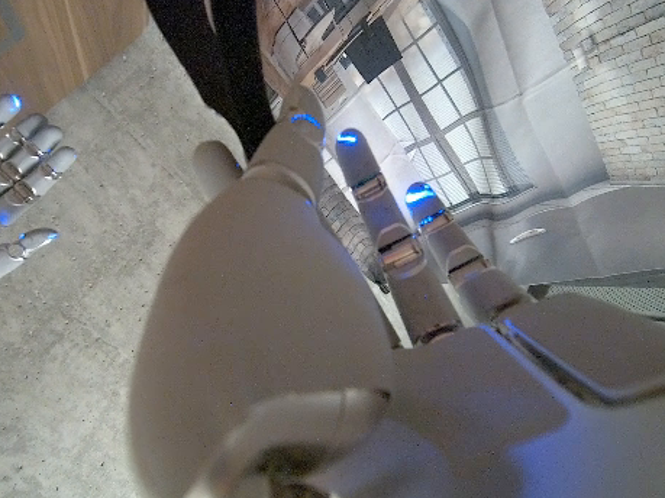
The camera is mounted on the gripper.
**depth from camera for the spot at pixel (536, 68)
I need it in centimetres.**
38cm.

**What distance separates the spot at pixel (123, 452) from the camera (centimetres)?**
64cm.

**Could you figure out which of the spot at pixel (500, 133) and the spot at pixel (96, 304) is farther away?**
The spot at pixel (96, 304).

